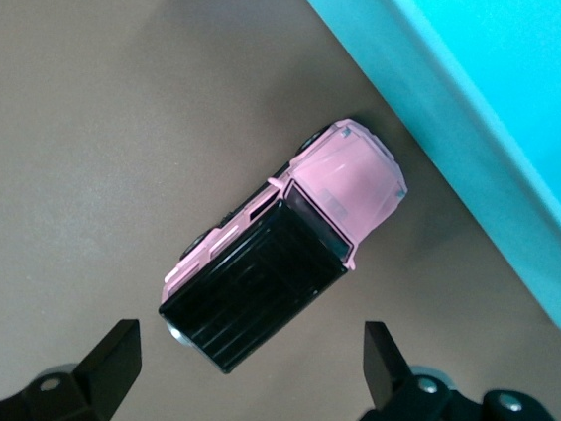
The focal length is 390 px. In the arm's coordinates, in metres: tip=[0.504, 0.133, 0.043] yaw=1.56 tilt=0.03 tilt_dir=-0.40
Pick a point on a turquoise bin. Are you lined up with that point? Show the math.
Turquoise bin: at (477, 69)
Where the gripper would land: (255, 325)
Gap right in the picture ≈ 0.111 m
Gap up in the picture ≈ 0.114 m
Picture right, in the arm's axes = (cos(yaw), sin(yaw)) = (cos(1.56), sin(1.56)) = (0.011, 1.000)
Picture up, in the arm's axes = (-sin(yaw), cos(yaw)) = (-1.000, 0.011)
Move = gap right × picture right + gap up × picture up = 0.111 × (0.011, 1.000) + 0.114 × (-1.000, 0.011) = (-0.113, 0.112) m
Goal = tip + move = (0.504, 0.133) + (-0.113, 0.112) = (0.391, 0.245) m
Distance to move = √((-0.113)² + 0.112²) = 0.159 m
Lined up (within 0.02 m)? 0.159 ≥ 0.02, so no
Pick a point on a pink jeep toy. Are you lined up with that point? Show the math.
Pink jeep toy: at (288, 247)
Where the gripper would land: (255, 325)
Gap right in the picture ≈ 0.015 m
Gap up in the picture ≈ 0.035 m
Picture right, in the arm's axes = (cos(yaw), sin(yaw)) = (cos(1.56), sin(1.56)) = (0.011, 1.000)
Picture up, in the arm's axes = (-sin(yaw), cos(yaw)) = (-1.000, 0.011)
Move = gap right × picture right + gap up × picture up = 0.015 × (0.011, 1.000) + 0.035 × (-1.000, 0.011) = (-0.035, 0.015) m
Goal = tip + move = (0.504, 0.133) + (-0.035, 0.015) = (0.469, 0.148) m
Distance to move = √((-0.035)² + 0.015²) = 0.038 m
Lined up (within 0.02 m)? 0.038 ≥ 0.02, so no
